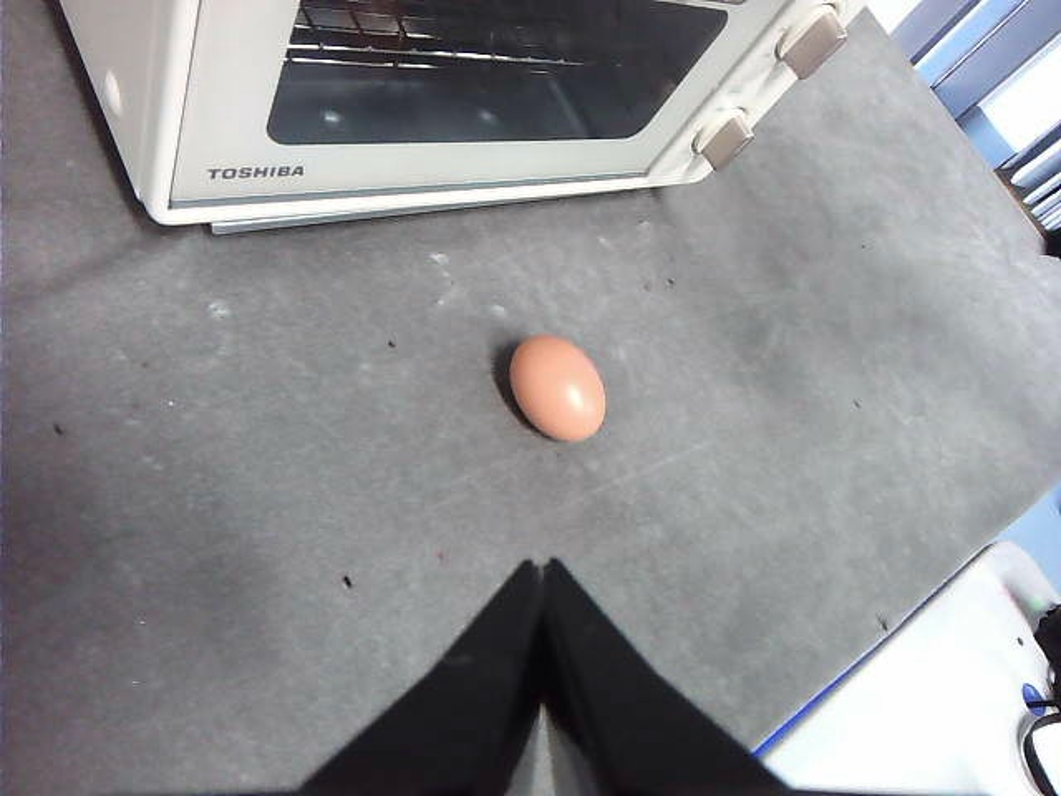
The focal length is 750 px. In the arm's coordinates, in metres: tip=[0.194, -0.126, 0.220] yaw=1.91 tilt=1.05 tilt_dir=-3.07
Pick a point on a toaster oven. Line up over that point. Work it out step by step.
Toaster oven: pixel (256, 111)
Going straight down, the gripper lands at: (309, 787)
Error right in the image ≈ -0.079 m
Error up in the image ≈ 0.208 m
Image right, in the arm's axes = (cos(yaw), sin(yaw)) = (cos(1.91), sin(1.91)) = (-0.333, 0.943)
Image up, in the arm's axes = (-sin(yaw), cos(yaw)) = (-0.943, -0.333)
Move = error right × image right + error up × image up = -0.079 × (-0.333, 0.943) + 0.208 × (-0.943, -0.333) = (-0.170, -0.144) m
Target = tip + move = (0.194, -0.126) + (-0.170, -0.144) = (0.024, -0.270) m
Distance to move = √((-0.170)² + (-0.144)²) = 0.223 m
Lined up before moving (within 0.02 m)? 0.223 ≥ 0.02, so no
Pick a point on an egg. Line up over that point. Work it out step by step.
Egg: pixel (557, 388)
Going straight down, the gripper lands at: (309, 787)
Error right in the image ≈ 0.082 m
Error up in the image ≈ 0.177 m
Image right, in the arm's axes = (cos(yaw), sin(yaw)) = (cos(1.91), sin(1.91)) = (-0.333, 0.943)
Image up, in the arm's axes = (-sin(yaw), cos(yaw)) = (-0.943, -0.333)
Move = error right × image right + error up × image up = 0.082 × (-0.333, 0.943) + 0.177 × (-0.943, -0.333) = (-0.194, 0.018) m
Target = tip + move = (0.194, -0.126) + (-0.194, 0.018) = (0.000, -0.108) m
Distance to move = √((-0.194)² + 0.018²) = 0.195 m
Lined up before moving (within 0.02 m)? 0.195 ≥ 0.02, so no
